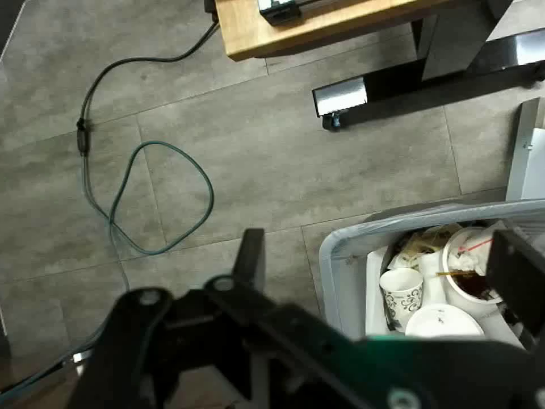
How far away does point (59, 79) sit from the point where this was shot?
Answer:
It's about 1435 mm away.
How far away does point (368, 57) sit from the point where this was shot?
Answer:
It's about 1128 mm away.
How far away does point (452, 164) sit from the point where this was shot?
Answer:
It's about 1096 mm away.
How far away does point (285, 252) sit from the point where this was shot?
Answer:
It's about 1262 mm away.
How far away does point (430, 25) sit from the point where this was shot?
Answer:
It's about 597 mm away.
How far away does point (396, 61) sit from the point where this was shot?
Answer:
It's about 1106 mm away.
